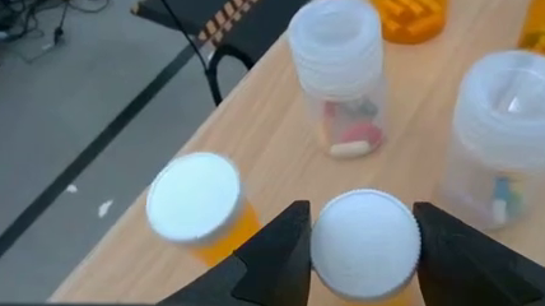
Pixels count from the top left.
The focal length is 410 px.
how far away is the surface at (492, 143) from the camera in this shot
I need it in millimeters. approximately 110 millimeters
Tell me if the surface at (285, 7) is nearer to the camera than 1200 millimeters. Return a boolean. false
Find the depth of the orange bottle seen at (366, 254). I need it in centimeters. approximately 9.9 centimeters
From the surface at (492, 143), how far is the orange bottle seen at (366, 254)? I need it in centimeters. approximately 4.9 centimeters
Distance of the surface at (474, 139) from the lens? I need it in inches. approximately 4.4 inches
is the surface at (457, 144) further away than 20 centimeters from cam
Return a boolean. false
